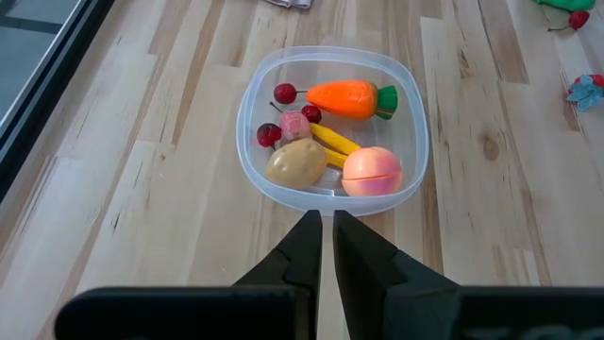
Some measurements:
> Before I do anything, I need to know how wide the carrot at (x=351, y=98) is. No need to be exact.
Somewhere near 0.04 m.
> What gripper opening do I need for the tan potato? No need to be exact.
Maybe 0.05 m.
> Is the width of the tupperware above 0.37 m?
No
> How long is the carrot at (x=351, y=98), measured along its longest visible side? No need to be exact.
About 0.09 m, I think.
